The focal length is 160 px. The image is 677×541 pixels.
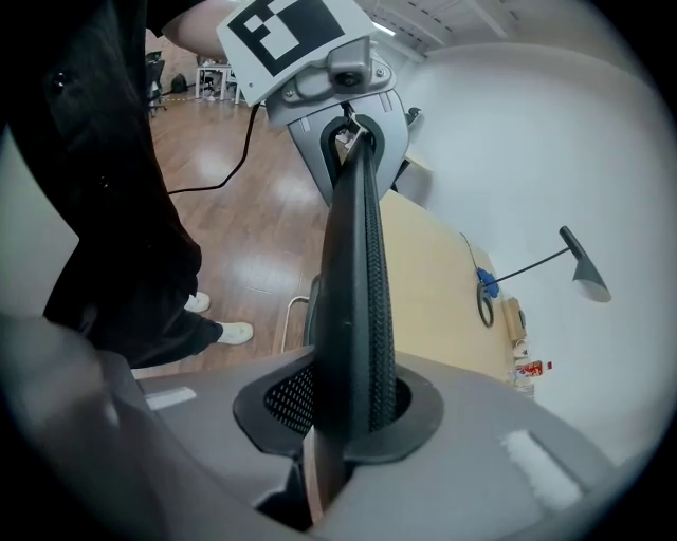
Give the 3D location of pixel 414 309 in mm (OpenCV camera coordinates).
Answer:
(180, 107, 370)

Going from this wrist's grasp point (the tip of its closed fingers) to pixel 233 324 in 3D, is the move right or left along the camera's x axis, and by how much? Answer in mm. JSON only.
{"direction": "left", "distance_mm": 589}

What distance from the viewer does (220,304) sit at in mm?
797

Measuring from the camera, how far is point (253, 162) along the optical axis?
4.558 ft

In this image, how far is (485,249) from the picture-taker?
0.95 meters

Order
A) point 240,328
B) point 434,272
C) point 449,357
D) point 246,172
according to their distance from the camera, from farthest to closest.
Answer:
point 246,172
point 240,328
point 434,272
point 449,357

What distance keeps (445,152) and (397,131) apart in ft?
6.94

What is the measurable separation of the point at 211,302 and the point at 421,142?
9.833ft

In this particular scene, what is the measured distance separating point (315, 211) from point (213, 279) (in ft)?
3.28

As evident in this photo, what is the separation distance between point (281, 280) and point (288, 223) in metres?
0.50

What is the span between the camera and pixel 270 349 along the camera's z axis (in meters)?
0.81

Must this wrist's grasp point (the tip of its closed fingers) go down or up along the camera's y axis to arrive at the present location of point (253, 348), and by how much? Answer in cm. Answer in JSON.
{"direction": "down", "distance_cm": 41.1}

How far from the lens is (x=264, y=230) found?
3.699 feet

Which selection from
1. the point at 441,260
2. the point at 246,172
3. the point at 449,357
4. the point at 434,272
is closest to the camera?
the point at 449,357

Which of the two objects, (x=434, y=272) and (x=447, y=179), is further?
(x=447, y=179)

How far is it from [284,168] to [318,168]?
1.81 metres

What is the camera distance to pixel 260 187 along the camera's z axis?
1.29 m

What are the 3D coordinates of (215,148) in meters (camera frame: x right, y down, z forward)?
(-1.420, -1.326, 1.271)

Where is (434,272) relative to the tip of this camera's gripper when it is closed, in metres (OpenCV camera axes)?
(0.309, -0.033, 0.372)

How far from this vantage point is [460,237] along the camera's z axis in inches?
29.52

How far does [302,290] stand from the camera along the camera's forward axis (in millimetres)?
1056

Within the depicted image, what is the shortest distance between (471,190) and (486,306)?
1.14 meters

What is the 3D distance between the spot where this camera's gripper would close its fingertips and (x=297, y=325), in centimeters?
93.4

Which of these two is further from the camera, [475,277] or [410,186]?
[410,186]

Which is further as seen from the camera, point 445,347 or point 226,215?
point 226,215

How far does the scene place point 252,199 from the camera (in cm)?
119.7

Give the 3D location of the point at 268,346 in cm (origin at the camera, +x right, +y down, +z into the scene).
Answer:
(-42.2, 46.2, 81.8)
